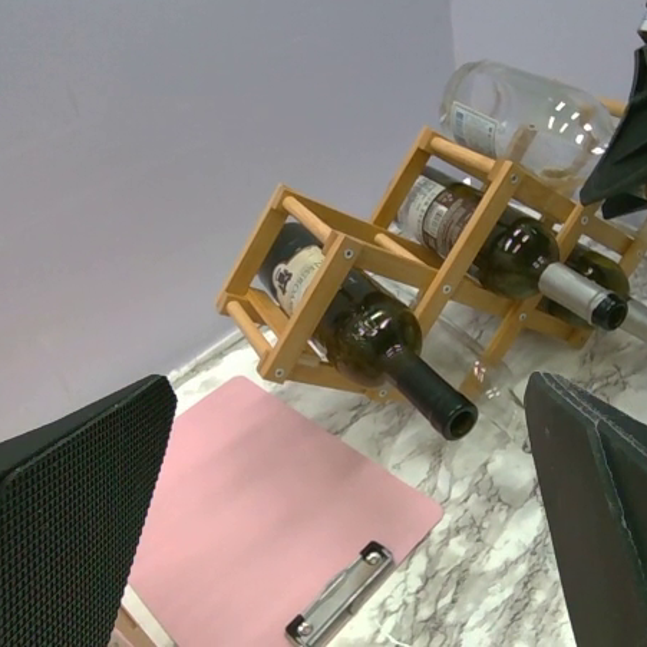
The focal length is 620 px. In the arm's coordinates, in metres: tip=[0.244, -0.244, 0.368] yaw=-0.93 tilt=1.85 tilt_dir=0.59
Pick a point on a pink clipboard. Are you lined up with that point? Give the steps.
Pink clipboard: at (276, 502)
Spot straight below the gripper: below the image
Gap right in the image ≈ -0.141 m
Gap up in the image ≈ 0.257 m
Image right, in the arm's axes = (cos(yaw), sin(yaw)) = (cos(-0.93), sin(-0.93)) = (0.598, -0.802)
Image up, in the arm's axes = (-sin(yaw), cos(yaw)) = (0.802, 0.598)
Move = gap right * image right + gap up * image up = -0.141 * (0.598, -0.802) + 0.257 * (0.802, 0.598) = (0.122, 0.267) m
Target = tip + move = (0.244, -0.244) + (0.122, 0.267) = (0.366, 0.023) m
Length of the move = sqrt(0.122^2 + 0.267^2) = 0.294 m
Lined up (within 0.02 m)? 0.294 >= 0.02, so no
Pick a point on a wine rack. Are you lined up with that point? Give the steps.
Wine rack: at (365, 246)
Spot straight below the gripper: below the image
Gap right in the image ≈ -0.019 m
Gap up in the image ≈ 0.300 m
Image right, in the arm's axes = (cos(yaw), sin(yaw)) = (cos(-0.93), sin(-0.93)) = (0.598, -0.802)
Image up, in the arm's axes = (-sin(yaw), cos(yaw)) = (0.802, 0.598)
Move = gap right * image right + gap up * image up = -0.019 * (0.598, -0.802) + 0.300 * (0.802, 0.598) = (0.229, 0.195) m
Target = tip + move = (0.244, -0.244) + (0.229, 0.195) = (0.473, -0.049) m
Length of the move = sqrt(0.229^2 + 0.195^2) = 0.301 m
Lined up (within 0.02 m)? 0.301 >= 0.02, so no
